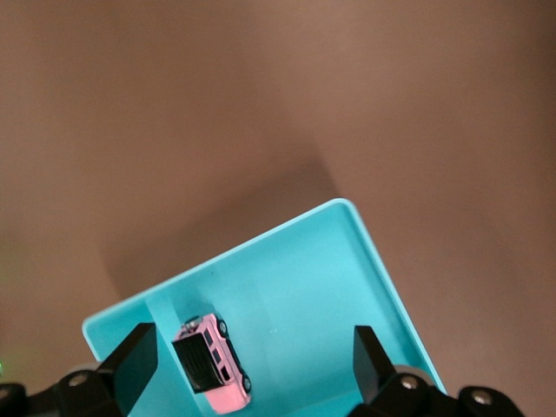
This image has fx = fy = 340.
Distance of point column 334, row 225 from camera < 20 centimetres? -> no
Which one is more distant from the lens: point column 457, row 201 or point column 128, row 391? -> point column 457, row 201
i need the depth for point column 338, row 49 -> 38.1 centimetres
Report the depth value at point column 525, row 367. -> 37.8 centimetres
Depth of point column 354, row 24 from the viewer? -> 37.6 centimetres
How far off is point column 529, row 288 from whoever took this picture? -> 37.0 centimetres
